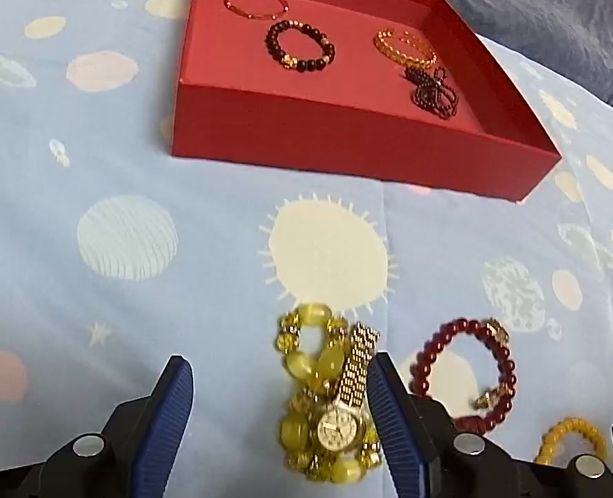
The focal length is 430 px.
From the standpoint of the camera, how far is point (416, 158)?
0.760 feet

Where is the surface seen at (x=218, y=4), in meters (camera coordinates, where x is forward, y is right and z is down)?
(0.312, -0.071, -0.207)

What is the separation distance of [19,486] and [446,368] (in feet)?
0.592

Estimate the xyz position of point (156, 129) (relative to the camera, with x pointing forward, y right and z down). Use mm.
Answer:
(217, -82, -66)

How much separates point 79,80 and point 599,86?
126.4cm

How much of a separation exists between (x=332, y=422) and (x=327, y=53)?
267 mm

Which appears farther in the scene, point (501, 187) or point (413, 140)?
point (501, 187)

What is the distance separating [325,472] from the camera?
148mm

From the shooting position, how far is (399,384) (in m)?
0.105

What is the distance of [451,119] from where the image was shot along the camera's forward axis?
31.3 centimetres

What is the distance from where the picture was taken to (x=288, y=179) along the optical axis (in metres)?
0.225

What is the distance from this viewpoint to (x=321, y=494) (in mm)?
144

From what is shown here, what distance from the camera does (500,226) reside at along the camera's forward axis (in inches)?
10.29

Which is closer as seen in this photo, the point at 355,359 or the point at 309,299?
the point at 355,359

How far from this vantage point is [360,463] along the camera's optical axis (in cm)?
15.3

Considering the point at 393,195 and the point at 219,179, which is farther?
the point at 393,195
